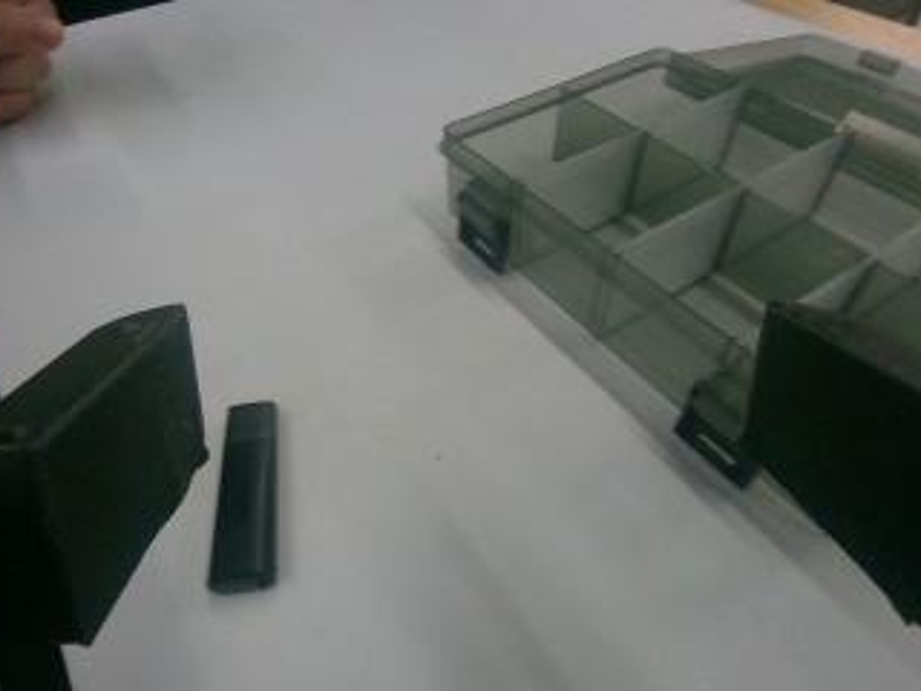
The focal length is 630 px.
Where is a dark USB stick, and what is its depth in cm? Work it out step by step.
Position in the image: (243, 536)
Edges: (220, 496), (274, 496)
Span in pixels = 274 − 220 = 54 px
Real span ≈ 1.6 cm
Distance from the camera = focal length × real span ÷ span in pixels = 630 × 1.6 ÷ 54 = 18.7 cm
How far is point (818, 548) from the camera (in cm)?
17.1
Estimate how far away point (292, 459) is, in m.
0.200
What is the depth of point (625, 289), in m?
0.195
